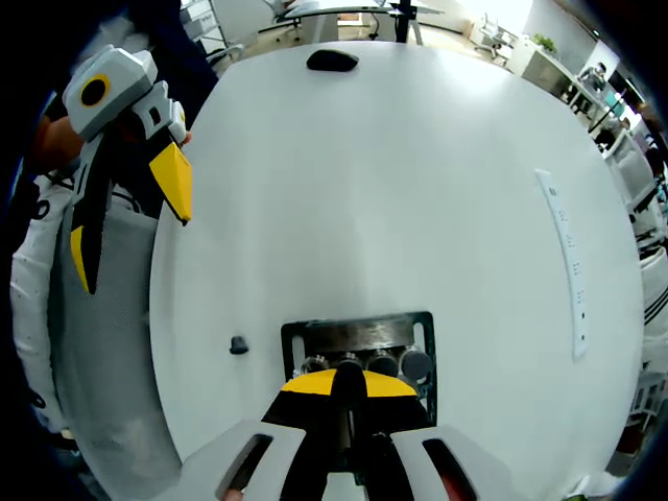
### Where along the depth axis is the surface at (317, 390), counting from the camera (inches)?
It's about 3.3 inches away.

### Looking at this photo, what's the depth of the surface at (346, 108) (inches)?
About 10.1 inches.

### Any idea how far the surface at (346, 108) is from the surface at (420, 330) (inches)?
Somewhere around 11.8 inches.

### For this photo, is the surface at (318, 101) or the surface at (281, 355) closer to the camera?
The surface at (281, 355), it seems.

